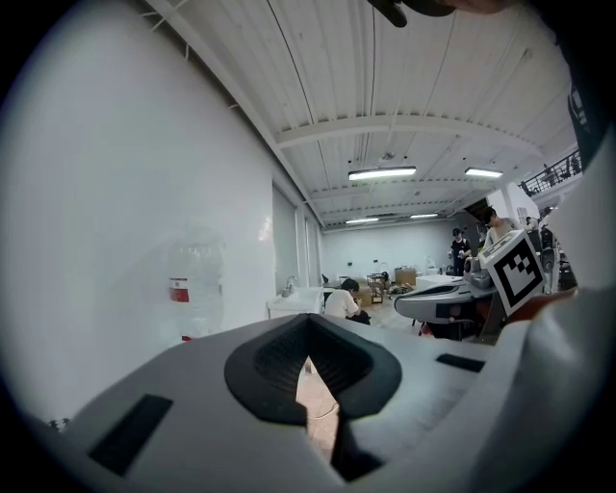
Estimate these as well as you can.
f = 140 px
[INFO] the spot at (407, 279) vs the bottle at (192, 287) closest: The bottle at (192, 287).
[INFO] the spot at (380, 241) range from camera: 4.76 m.
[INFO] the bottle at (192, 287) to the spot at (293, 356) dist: 0.63 m.
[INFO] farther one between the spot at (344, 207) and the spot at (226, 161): The spot at (344, 207).
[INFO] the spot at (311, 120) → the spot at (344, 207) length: 3.11 m.
